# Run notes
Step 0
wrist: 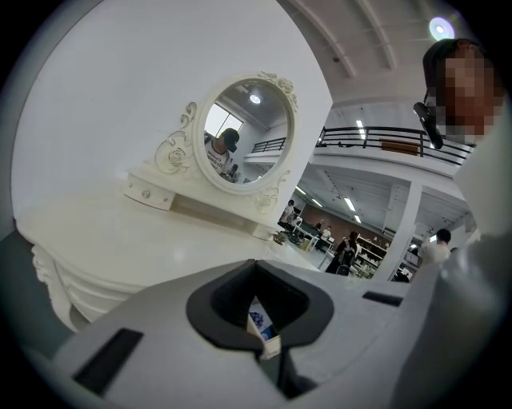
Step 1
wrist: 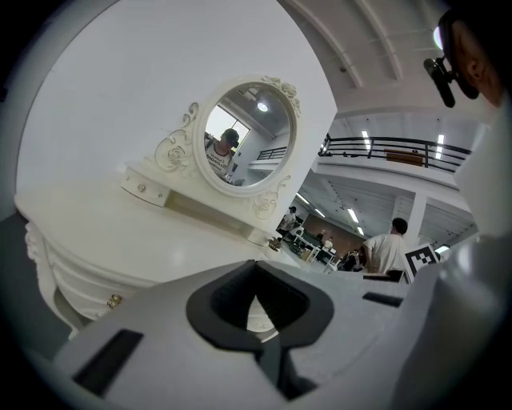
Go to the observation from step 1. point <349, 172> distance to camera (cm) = 217.8
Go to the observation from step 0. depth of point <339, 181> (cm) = 344.6
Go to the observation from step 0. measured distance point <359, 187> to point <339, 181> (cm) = 66.9
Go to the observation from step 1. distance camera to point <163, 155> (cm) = 38.6
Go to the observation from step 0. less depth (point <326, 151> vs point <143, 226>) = point <143, 226>
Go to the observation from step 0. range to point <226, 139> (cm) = 53.5
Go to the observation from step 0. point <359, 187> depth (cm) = 299.0
